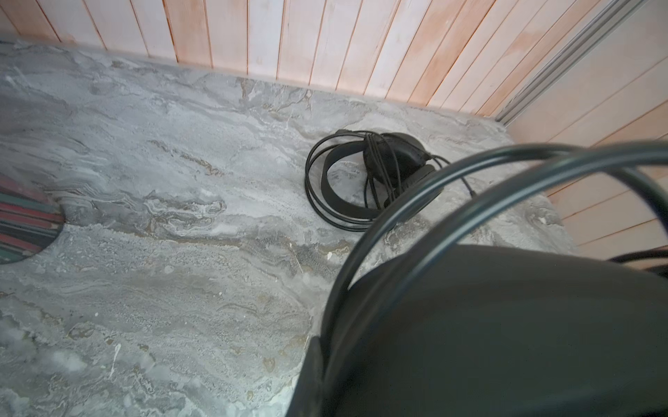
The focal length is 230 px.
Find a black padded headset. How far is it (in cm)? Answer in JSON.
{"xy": [395, 155], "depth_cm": 37.4}
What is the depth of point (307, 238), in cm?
36.9
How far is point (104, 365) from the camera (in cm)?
24.3
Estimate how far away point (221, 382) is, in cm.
26.3
